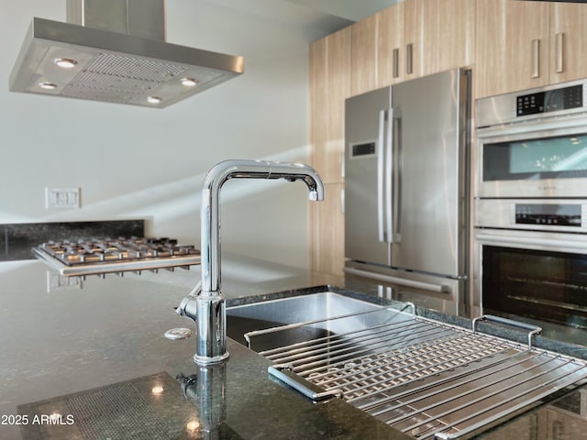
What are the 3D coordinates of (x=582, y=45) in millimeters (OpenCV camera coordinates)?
(1153, -696, 1820)

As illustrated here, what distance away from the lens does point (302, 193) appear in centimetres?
346

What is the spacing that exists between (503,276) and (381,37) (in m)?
1.58

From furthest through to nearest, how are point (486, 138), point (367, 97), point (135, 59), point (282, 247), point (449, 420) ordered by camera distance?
point (282, 247)
point (367, 97)
point (486, 138)
point (135, 59)
point (449, 420)

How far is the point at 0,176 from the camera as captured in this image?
230 centimetres

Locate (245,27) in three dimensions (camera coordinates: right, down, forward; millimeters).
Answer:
(-323, -1289, 3064)

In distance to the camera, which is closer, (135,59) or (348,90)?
(135,59)

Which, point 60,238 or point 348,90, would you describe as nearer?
point 60,238

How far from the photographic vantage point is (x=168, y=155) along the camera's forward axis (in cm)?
281

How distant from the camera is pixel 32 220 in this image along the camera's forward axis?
94.0 inches

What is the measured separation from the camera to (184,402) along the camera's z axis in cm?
54

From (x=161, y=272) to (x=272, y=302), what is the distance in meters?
0.51

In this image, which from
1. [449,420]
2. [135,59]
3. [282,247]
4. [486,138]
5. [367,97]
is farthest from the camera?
[282,247]

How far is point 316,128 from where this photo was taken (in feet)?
11.1

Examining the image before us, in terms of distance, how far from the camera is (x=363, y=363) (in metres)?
0.78

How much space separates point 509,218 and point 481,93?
62 centimetres

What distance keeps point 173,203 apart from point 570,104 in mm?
2155

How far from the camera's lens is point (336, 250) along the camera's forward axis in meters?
3.21

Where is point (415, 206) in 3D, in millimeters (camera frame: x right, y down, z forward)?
(670, -73, 2500)

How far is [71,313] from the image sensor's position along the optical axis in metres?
0.96

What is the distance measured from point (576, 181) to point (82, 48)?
1.89 meters

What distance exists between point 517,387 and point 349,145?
235 centimetres

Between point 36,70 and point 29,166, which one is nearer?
point 36,70
